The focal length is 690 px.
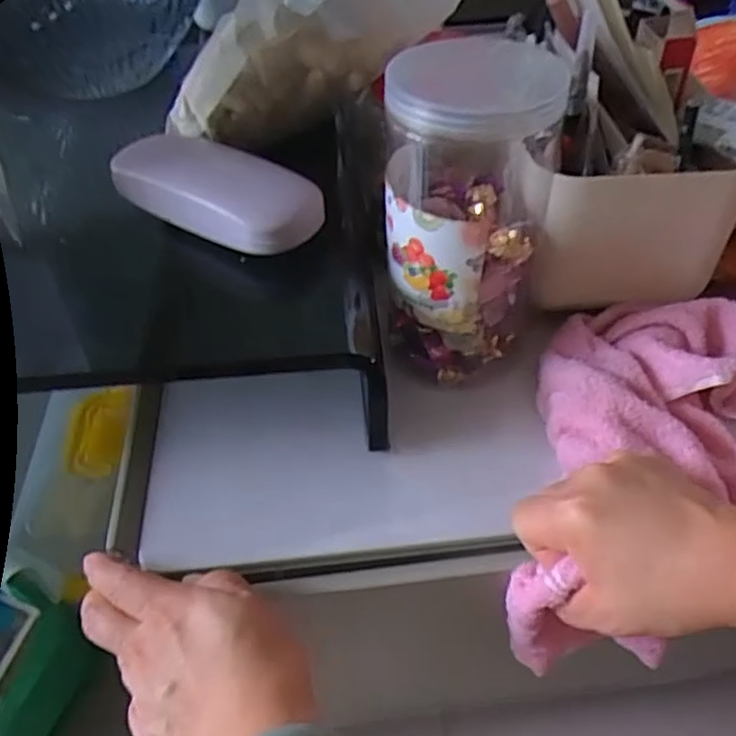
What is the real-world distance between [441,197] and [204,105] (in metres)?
0.177

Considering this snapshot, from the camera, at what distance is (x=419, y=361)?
0.466m

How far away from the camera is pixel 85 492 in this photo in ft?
1.960

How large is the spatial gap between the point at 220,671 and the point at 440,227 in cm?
24.7

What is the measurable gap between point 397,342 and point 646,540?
0.217 metres

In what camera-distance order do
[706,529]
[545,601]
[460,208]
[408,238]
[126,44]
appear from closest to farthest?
[706,529], [545,601], [408,238], [460,208], [126,44]

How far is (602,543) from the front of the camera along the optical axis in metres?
0.321

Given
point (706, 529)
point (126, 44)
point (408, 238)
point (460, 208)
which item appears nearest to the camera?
point (706, 529)

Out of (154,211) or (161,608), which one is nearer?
(161,608)

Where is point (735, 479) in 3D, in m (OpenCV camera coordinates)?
(0.210, 0.063, 0.391)

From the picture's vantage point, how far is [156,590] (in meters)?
0.337

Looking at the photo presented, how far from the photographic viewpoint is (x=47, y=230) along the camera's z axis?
626 mm

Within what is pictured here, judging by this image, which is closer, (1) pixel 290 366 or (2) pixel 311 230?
(1) pixel 290 366

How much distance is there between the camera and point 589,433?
39.6cm

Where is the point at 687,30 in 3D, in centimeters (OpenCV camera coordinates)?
(22.4, -23.7, 48.1)

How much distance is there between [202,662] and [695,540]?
8.95 inches

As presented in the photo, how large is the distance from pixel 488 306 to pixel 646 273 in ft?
0.398

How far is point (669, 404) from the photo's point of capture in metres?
0.431

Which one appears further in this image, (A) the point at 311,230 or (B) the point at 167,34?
(B) the point at 167,34

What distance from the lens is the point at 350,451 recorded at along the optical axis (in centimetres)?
43.5

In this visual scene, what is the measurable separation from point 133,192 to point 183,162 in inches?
1.55

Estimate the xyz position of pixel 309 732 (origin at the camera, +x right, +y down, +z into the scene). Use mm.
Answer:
(-23, 142, 267)

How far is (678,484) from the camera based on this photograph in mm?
340
